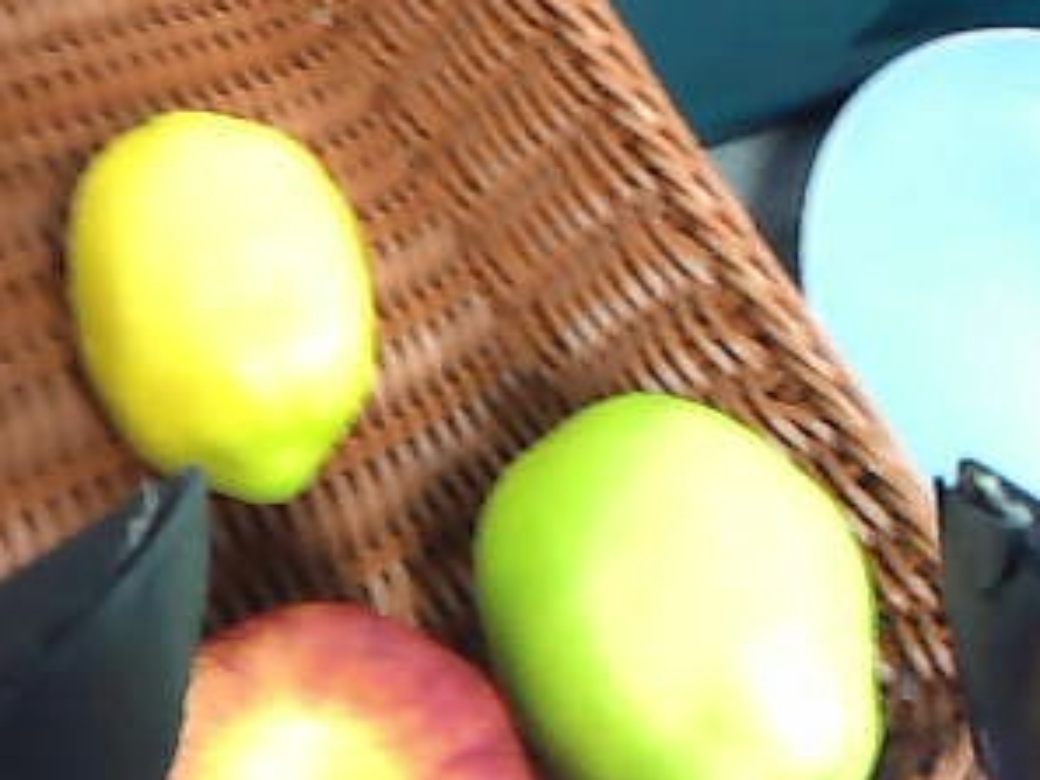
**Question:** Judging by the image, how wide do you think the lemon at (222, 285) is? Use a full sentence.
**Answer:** A gripper closing on the lemon at (222, 285) needs an opening of about 0.055 metres.

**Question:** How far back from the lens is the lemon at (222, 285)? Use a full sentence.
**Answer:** From where the picture was taken, the lemon at (222, 285) is about 0.287 metres away.

